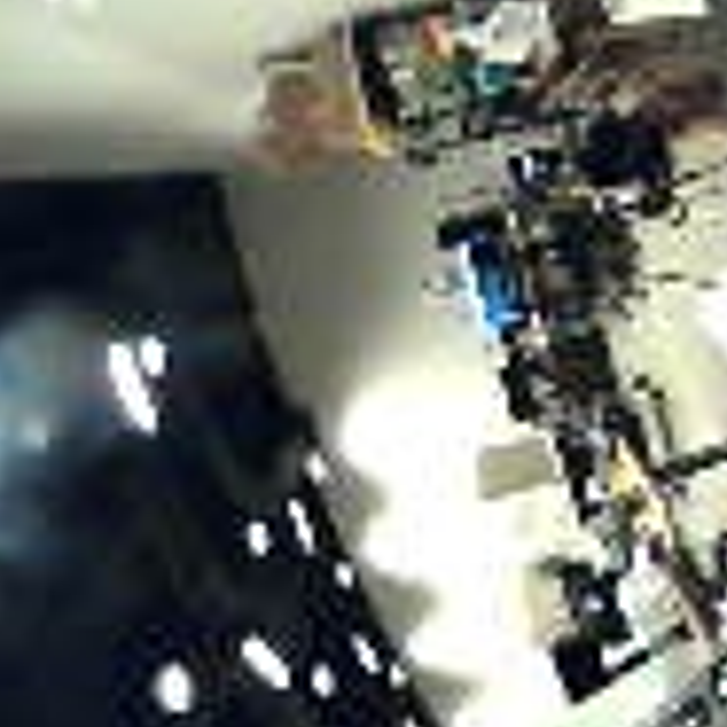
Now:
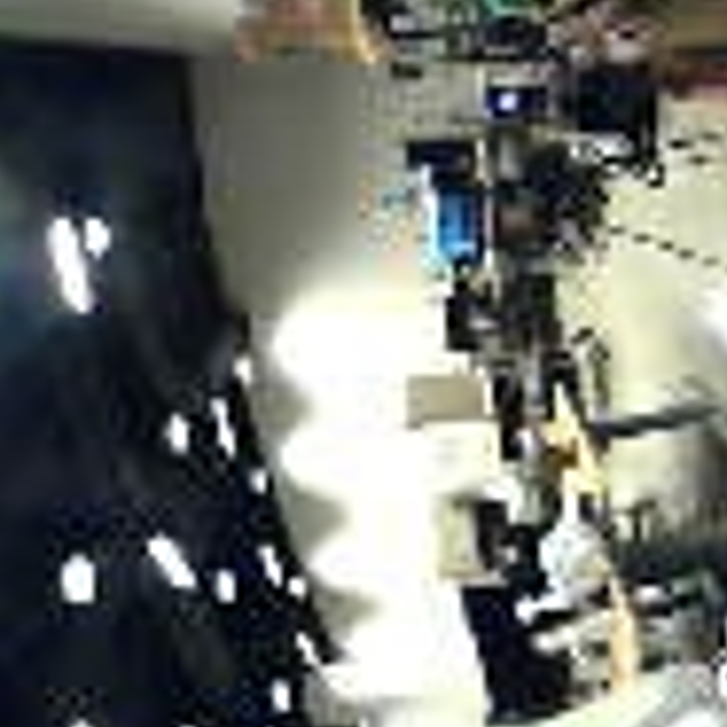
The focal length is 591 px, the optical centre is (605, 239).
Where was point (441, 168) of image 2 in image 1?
[476, 243]
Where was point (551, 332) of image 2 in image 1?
[608, 386]
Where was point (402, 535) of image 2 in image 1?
[493, 609]
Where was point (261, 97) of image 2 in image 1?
[295, 208]
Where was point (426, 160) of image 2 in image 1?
[459, 238]
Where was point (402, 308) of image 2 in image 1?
[459, 387]
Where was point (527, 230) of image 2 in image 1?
[568, 290]
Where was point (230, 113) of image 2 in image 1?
[267, 228]
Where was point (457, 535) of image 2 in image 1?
[546, 601]
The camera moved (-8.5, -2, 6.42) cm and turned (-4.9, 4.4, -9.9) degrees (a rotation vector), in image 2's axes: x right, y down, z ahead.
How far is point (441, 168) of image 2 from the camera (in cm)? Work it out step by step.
Same point in image 1: (476, 243)
Lens distortion: small
With the camera's turn undone = (476, 243) rotated by (4.9, -4.4, 9.9) degrees = (433, 165)
Shift in x = 433 - 441 = -8 px, too small to triangulate
Depth by eye ~ 517.4 cm
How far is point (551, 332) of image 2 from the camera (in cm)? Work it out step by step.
Same point in image 1: (608, 386)
Lens distortion: small
With the camera's turn undone = (608, 386) rotated by (4.9, -4.4, 9.9) degrees = (542, 329)
Shift in x = 542 - 551 = -9 px, too small to triangulate
Depth by eye ~ 576.7 cm
